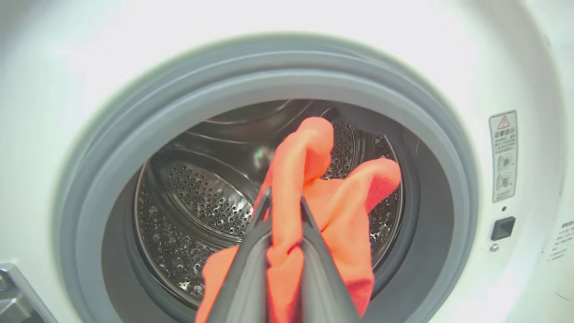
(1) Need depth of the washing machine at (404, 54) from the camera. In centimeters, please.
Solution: Roughly 11.8 cm
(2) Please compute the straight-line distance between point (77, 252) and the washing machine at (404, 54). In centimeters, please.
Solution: Roughly 21.5 cm
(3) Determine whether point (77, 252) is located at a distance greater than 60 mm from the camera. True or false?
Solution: True
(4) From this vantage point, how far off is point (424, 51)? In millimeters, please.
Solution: Roughly 121 mm
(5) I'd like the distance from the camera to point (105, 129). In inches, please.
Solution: Roughly 4.1 in
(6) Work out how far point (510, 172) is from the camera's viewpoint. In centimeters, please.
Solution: Roughly 15.3 cm
